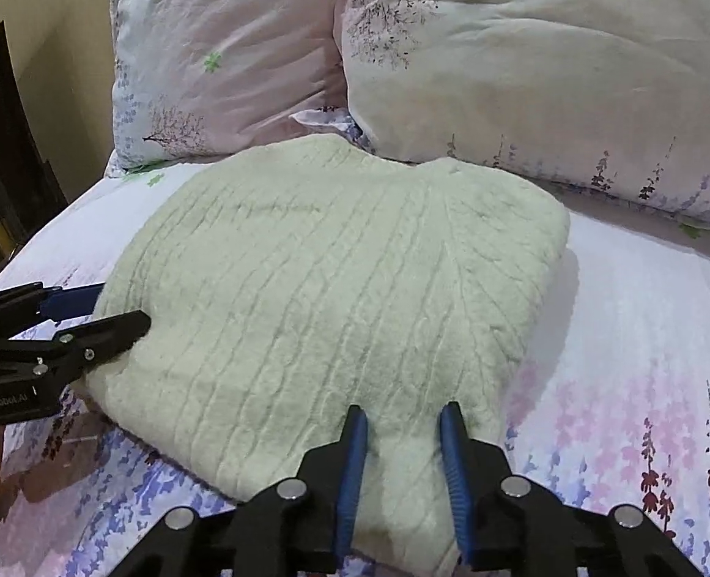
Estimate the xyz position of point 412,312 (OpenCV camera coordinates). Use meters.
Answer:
(0.021, 0.009, 0.135)

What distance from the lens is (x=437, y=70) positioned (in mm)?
233

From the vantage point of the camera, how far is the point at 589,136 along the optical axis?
200 mm

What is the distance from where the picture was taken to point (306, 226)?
182 mm

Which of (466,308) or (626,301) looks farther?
(626,301)

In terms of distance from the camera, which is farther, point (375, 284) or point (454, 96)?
point (454, 96)

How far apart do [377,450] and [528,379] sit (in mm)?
82

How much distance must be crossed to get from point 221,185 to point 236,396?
0.149m

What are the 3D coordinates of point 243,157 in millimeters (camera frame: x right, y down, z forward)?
(-90, -104, 276)

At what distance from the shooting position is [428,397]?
0.383ft

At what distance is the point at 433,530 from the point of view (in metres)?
0.090

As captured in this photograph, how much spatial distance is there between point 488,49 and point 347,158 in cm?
13.4

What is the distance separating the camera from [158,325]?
16.3cm

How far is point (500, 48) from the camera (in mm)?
196

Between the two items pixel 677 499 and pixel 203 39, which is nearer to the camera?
pixel 677 499

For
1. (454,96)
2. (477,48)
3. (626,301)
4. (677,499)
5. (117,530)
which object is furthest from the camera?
(454,96)

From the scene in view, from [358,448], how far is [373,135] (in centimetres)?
27.5

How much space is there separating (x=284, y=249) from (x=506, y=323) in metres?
0.102

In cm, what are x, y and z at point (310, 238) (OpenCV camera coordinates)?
(-2.1, -2.4, 17.5)

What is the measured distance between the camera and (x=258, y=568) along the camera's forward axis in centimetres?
5.2

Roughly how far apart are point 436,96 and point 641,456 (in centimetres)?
25.9

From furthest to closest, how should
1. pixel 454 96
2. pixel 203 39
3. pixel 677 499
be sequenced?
pixel 203 39 > pixel 454 96 > pixel 677 499

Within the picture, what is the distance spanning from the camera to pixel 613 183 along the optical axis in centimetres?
21.7
